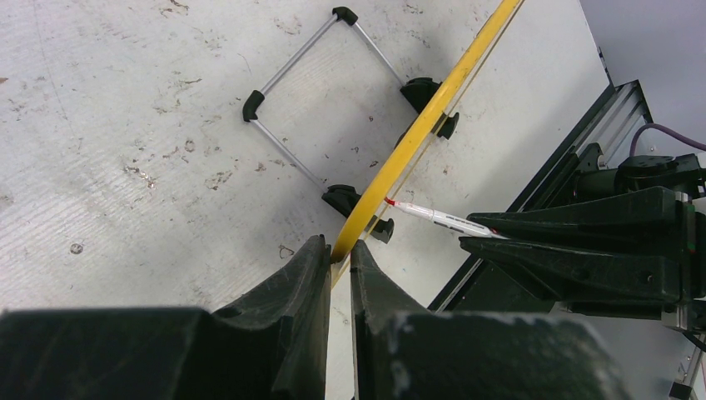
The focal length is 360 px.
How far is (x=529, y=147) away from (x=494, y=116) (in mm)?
79

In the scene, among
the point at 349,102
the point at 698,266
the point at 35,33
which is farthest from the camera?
the point at 349,102

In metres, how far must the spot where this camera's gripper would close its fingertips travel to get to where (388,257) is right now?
0.214

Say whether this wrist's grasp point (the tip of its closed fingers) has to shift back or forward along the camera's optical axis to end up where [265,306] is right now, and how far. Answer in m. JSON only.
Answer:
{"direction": "back", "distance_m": 0.071}

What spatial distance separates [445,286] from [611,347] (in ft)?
1.244

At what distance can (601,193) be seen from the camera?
48.2 cm

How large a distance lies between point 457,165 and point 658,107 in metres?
0.538

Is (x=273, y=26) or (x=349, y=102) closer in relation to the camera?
(x=273, y=26)

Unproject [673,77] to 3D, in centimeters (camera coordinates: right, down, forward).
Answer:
(56.3, -22.0, 62.0)

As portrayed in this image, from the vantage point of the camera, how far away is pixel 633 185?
1.410 feet

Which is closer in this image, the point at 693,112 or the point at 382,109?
the point at 382,109

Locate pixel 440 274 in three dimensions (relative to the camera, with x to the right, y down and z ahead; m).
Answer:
(0.098, 0.076, 0.392)

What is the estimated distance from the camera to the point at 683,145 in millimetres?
668

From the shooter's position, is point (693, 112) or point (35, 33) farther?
point (693, 112)

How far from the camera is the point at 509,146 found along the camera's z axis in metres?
0.466

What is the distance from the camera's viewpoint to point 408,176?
1.229ft

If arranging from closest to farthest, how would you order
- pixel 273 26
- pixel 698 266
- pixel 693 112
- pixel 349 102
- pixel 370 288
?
pixel 370 288
pixel 698 266
pixel 273 26
pixel 349 102
pixel 693 112

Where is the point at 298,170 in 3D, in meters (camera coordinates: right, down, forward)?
(-0.045, -0.030, 0.312)

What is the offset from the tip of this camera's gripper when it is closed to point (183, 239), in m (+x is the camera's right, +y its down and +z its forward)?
(-0.117, 0.009, 0.113)

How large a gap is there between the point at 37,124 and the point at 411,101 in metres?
0.308

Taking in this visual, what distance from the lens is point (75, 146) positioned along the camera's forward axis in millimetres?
233

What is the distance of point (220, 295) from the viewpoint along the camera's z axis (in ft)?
0.896

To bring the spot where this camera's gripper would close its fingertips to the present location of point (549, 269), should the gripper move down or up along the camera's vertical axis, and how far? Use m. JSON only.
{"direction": "down", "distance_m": 0.026}

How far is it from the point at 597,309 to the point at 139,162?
332mm

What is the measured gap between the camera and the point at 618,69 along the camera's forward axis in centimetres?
66.1

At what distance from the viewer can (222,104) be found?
282 millimetres

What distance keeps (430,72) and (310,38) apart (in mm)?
147
